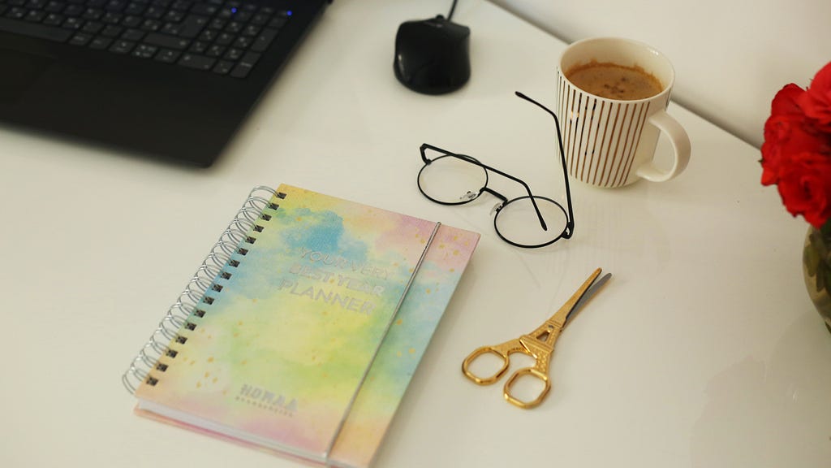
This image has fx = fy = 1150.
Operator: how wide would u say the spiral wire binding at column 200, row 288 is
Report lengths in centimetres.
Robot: Roughly 1.9 centimetres.
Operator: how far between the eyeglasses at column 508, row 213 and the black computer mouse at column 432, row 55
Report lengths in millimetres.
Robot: Approximately 155 millimetres.
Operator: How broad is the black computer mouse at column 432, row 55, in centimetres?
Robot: Maybe 6.1 centimetres.
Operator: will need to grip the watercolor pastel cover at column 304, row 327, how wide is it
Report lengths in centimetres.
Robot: Somewhere near 17.0 centimetres.
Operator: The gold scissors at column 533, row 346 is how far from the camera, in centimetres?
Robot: Roughly 74.1 centimetres from the viewpoint.
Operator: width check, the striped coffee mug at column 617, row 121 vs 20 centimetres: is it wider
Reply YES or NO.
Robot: NO
